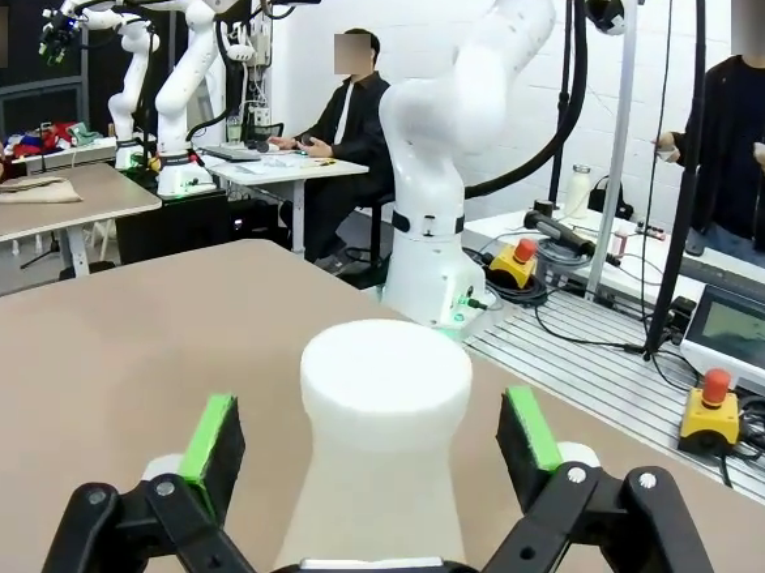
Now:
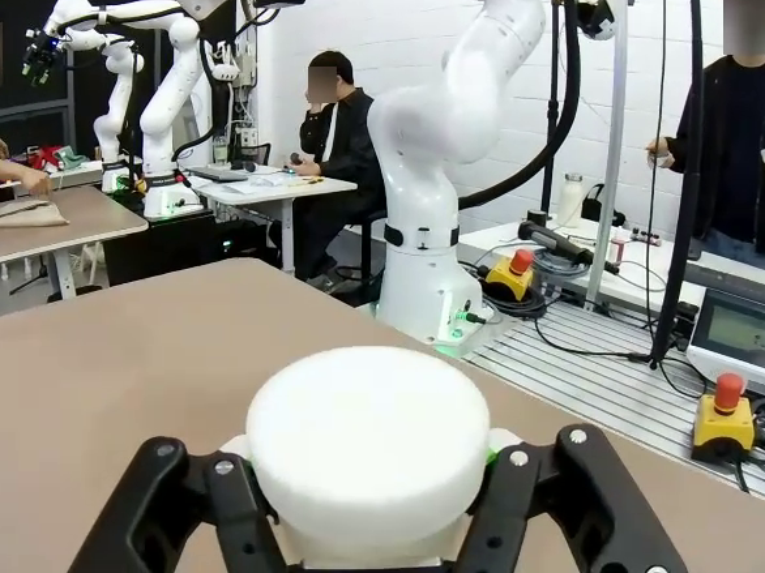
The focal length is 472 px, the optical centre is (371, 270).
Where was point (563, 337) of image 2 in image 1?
[562, 325]
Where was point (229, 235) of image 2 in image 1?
[240, 214]
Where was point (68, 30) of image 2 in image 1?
[85, 11]
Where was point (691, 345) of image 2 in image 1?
[685, 339]
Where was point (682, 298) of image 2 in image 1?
[679, 293]
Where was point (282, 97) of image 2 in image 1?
[296, 76]
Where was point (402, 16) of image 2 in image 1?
[418, 1]
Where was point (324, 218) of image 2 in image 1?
[335, 200]
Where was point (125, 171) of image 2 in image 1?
[140, 149]
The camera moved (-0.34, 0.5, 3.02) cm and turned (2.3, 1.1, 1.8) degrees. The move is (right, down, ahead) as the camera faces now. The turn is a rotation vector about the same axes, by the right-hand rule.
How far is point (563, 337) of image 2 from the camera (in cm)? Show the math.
Same point in image 1: (562, 325)
Lens distortion: too large to triangulate
Estimated depth ~ 77.8 cm
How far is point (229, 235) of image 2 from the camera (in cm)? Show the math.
Same point in image 1: (240, 214)
Lens distortion: small
Without the rotation = (240, 214) rotated by (-2.3, -1.1, -1.8) degrees = (229, 237)
Shift in y = 237 - 235 = 2 px, too small to triangulate
Estimated depth ~ 261.8 cm
